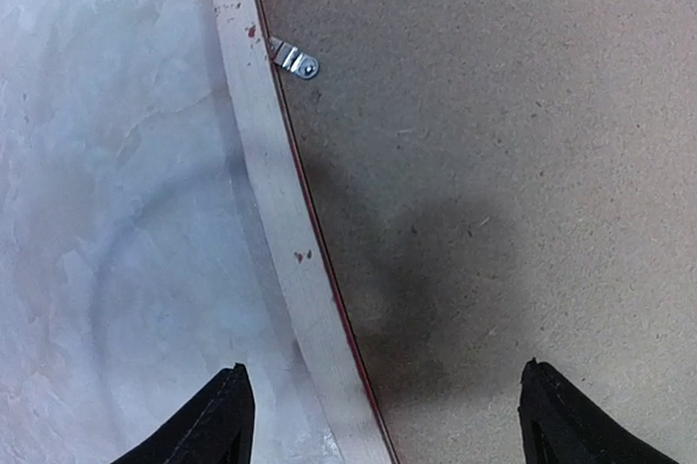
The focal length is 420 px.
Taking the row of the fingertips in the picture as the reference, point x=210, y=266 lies above it.
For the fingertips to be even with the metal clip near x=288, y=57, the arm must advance 7.7 cm.
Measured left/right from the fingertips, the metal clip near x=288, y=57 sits 3.2 cm left.
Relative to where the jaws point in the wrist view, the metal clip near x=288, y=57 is 6.6 cm up.
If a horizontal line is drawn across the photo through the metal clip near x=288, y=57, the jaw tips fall below it.
